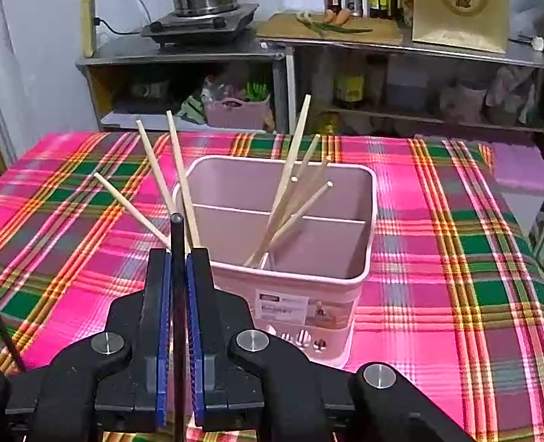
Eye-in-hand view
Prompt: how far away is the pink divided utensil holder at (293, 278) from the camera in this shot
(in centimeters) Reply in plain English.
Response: From where the picture was taken, the pink divided utensil holder at (293, 278) is about 27.0 cm away.

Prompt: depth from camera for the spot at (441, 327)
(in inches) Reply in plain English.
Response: Relative to the camera, the spot at (441, 327) sits at a depth of 13.9 in.

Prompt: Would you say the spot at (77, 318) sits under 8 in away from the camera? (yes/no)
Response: no

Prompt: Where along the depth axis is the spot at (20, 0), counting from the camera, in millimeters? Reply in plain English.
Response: Relative to the camera, the spot at (20, 0) sits at a depth of 923 mm.

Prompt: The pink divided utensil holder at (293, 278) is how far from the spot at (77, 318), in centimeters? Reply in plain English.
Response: The Euclidean distance from the spot at (77, 318) to the pink divided utensil holder at (293, 278) measures 23.2 cm.

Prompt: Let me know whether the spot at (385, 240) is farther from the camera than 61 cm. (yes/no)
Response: no

